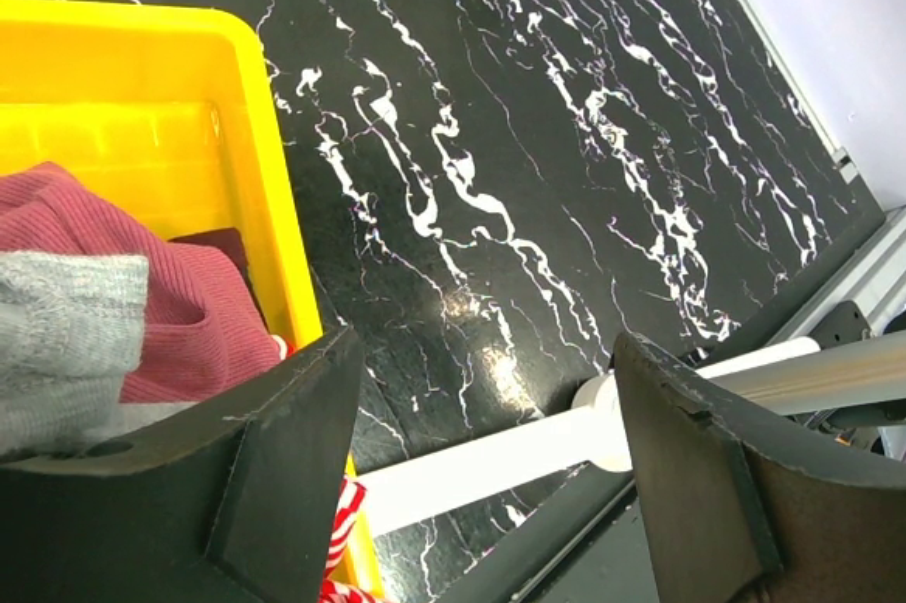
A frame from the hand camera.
Operator: what depth is the yellow bin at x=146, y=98 at
I need it in centimetres.
Robot: 30.5cm
Operator: Looking down from my wrist, is the red garment at x=208, y=341 off to my left? Answer yes or no.
Robot: yes
Operator: Tell me which way, left or right, the TCP should go for the grey garment at x=70, y=307.
Robot: left
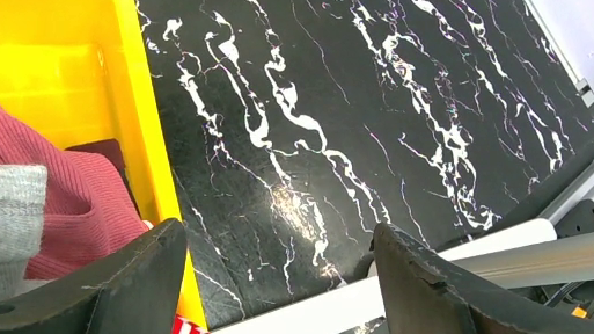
Operator: what depth is the red garment at x=92, y=218 at
I need it in centimetres.
Robot: 18.8cm
Operator: Looking down from my wrist, is the red garment at x=92, y=218 off to my left? Answer yes or no.
Robot: yes
Operator: Tell me which way, left or right, the TCP should go for the yellow bin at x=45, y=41.
Robot: left
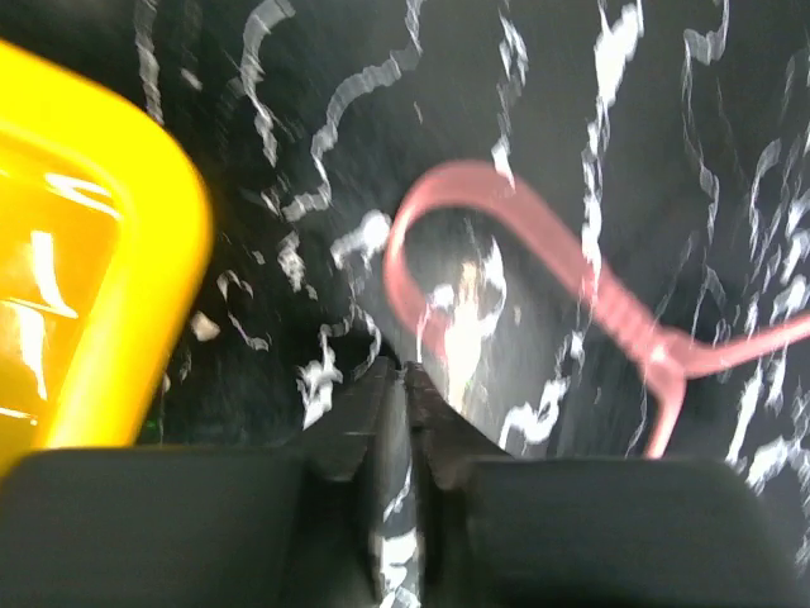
Operator: what depth is the yellow bin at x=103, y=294 at
I need it in centimetres.
Robot: 7.2cm
Operator: Looking down from my wrist, is the yellow bin off to my left? Answer yes or no.
Robot: yes
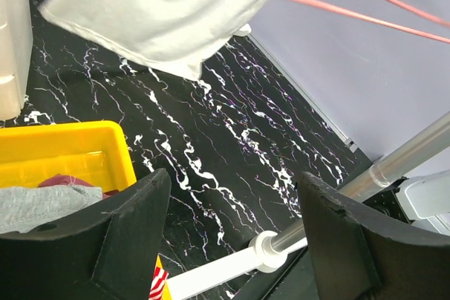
Operator: what depth is the grey garment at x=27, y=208 at
I need it in centimetres.
Robot: 17.7cm
Operator: Looking down from my wrist, is the grey garment off to my left? Answer yes or no.
Robot: yes
